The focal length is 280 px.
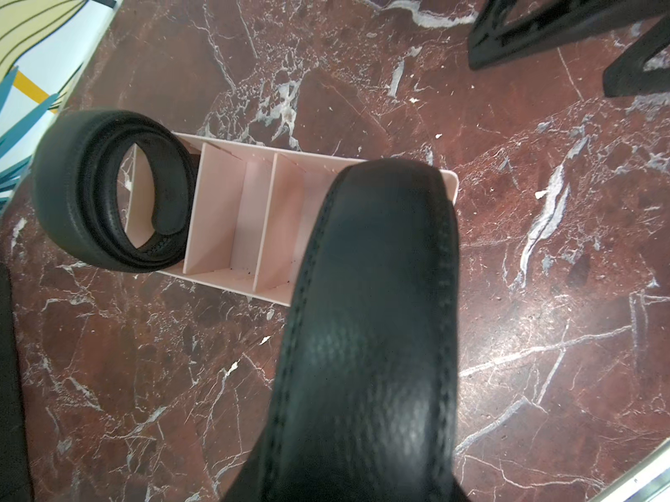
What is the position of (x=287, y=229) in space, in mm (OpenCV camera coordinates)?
(-45, -20, 279)

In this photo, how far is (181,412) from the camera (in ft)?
1.141

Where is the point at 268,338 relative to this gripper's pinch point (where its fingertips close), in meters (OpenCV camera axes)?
(-0.077, 0.040, 0.219)

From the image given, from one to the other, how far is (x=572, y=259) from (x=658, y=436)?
5.83 inches

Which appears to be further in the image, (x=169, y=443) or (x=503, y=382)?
(x=169, y=443)

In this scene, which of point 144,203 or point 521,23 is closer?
point 521,23

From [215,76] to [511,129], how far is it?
1.040 feet

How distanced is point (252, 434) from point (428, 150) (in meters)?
0.341

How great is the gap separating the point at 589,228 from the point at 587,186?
3.3 centimetres

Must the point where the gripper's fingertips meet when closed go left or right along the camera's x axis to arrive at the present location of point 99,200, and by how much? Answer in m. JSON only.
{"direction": "left", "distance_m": 0.164}

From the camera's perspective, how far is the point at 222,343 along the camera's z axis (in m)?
0.330

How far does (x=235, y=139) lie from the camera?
32.2 cm

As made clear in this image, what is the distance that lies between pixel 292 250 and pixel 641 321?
31.1 cm

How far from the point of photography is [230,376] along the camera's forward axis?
328mm

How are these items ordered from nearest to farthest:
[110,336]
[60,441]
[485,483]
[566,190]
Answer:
[566,190] → [485,483] → [110,336] → [60,441]

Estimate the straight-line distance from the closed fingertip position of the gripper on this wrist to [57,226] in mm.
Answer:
218

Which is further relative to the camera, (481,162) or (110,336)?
(110,336)

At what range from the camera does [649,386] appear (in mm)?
221

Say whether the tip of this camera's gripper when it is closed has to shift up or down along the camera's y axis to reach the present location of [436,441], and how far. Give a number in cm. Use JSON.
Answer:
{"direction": "up", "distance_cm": 2.1}

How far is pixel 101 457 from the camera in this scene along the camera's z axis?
0.384 m

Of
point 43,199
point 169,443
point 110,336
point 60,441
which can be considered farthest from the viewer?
point 60,441

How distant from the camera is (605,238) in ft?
0.747

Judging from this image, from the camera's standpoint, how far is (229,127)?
323 mm

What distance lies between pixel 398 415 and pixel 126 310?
0.427 metres

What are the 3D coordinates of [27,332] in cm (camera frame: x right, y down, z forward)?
(-43.9, 11.0, 41.8)

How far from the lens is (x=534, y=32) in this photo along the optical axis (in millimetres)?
87

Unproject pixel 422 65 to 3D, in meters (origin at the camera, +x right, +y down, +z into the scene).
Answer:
(0.084, -0.166, 0.265)
